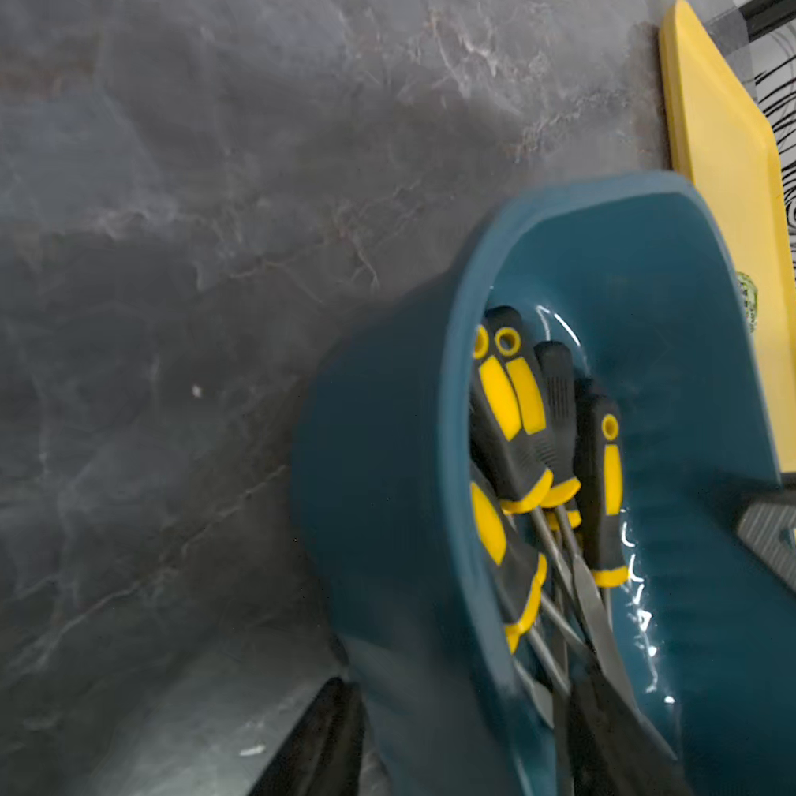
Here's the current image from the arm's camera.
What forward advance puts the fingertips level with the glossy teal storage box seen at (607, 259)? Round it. 5 inches.
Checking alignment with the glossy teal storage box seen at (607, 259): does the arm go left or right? Right.
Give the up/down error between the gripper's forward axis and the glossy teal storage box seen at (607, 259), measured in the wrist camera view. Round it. Up 2 inches.
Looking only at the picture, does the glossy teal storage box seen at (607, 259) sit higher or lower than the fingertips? Higher.
